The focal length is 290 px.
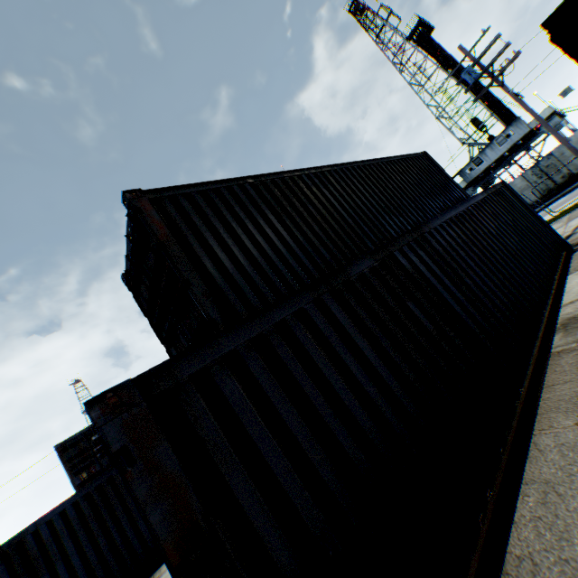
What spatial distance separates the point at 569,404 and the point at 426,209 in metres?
7.02

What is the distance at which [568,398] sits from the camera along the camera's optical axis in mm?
3674

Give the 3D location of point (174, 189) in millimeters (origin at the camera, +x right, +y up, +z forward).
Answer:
(-1977, 1727, 5000)

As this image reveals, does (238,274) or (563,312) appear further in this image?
(563,312)

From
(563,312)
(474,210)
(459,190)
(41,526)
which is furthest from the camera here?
(459,190)

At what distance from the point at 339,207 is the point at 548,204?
90.4ft

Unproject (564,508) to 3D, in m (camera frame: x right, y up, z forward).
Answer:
(2.45, -1.95, 2.57)

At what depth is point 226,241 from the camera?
493 centimetres

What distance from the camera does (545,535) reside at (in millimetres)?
2477

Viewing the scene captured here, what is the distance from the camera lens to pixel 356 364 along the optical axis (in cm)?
297

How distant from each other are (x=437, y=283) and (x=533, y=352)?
2007mm

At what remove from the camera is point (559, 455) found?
10.0 feet

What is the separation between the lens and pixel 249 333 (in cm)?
259

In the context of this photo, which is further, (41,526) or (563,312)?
(41,526)

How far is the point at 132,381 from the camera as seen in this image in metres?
1.97

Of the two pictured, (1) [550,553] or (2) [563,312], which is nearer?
(1) [550,553]

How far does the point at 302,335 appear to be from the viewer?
2.86 meters

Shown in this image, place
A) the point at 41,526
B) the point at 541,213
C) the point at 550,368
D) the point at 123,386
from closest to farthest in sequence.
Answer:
the point at 123,386 → the point at 550,368 → the point at 41,526 → the point at 541,213

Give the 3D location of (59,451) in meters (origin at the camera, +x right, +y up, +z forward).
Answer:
(-11.85, -8.36, 14.90)

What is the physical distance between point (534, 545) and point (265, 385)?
2675mm

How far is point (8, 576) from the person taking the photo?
6.91m

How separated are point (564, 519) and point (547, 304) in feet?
15.9

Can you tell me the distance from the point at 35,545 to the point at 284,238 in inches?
392
